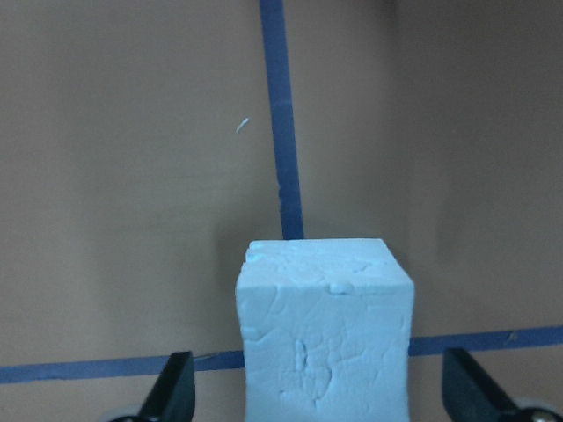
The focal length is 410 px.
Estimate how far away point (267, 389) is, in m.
0.16
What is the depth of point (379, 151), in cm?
19.0
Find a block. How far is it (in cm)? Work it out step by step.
Position in the image: (325, 305)
Opposite edges: (241, 330), (409, 330)
Size in the image = 409 - 241 = 168 px
True size ≈ 6.4 cm
Depth = focal length · true size / size in the image = 410 · 6.4 / 168 = 15.6 cm
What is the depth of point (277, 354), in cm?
15.9
